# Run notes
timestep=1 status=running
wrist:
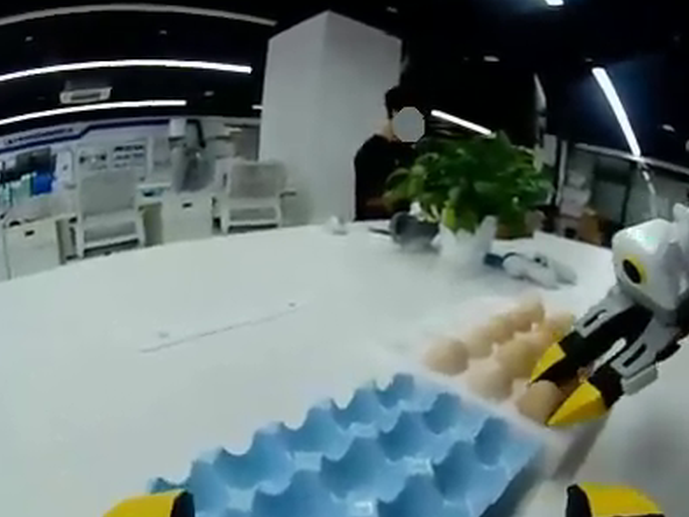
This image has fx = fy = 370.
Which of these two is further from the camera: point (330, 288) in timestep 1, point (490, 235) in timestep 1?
point (490, 235) in timestep 1
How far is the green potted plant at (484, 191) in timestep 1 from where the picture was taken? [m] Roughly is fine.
0.77
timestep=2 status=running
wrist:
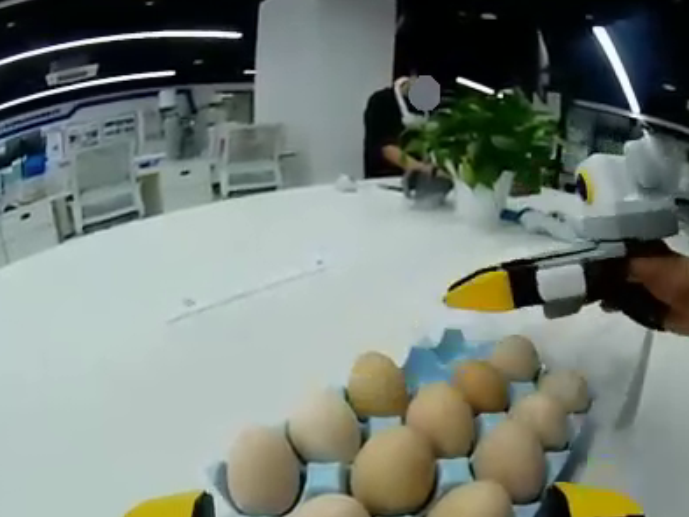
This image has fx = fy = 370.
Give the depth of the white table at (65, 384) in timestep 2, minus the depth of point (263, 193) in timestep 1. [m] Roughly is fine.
-2.76
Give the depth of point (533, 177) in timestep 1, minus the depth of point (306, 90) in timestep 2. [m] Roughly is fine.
-2.36
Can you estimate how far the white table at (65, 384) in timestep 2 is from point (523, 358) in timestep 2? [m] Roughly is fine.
0.42
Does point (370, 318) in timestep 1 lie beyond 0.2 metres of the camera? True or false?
True.
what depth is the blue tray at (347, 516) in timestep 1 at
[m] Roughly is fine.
0.16
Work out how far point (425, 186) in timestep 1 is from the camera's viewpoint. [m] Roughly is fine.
0.90
